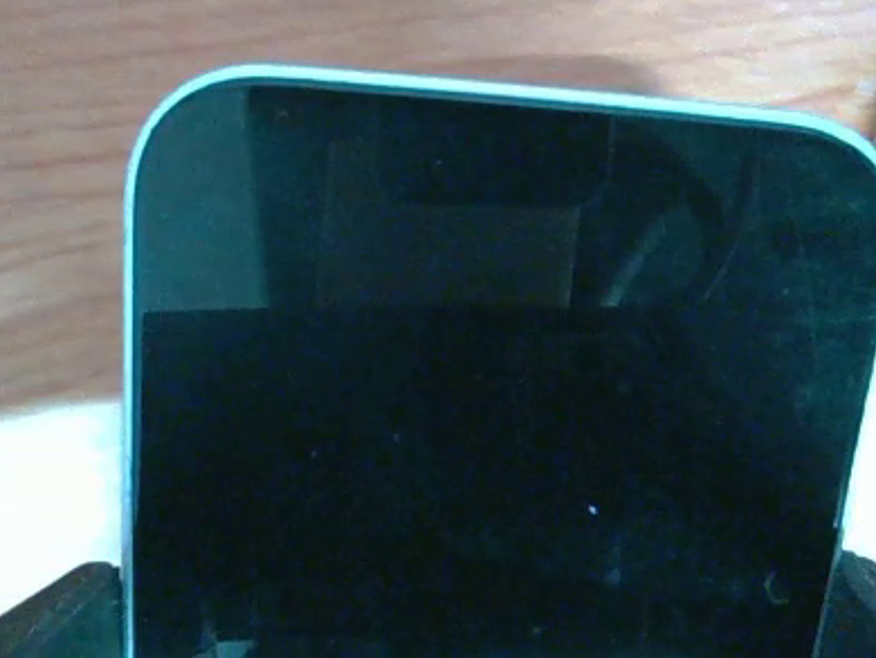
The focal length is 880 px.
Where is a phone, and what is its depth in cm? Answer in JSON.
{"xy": [497, 362], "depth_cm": 8.8}
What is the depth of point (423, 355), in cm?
8.7
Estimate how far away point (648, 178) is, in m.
0.084
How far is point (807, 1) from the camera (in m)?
0.138
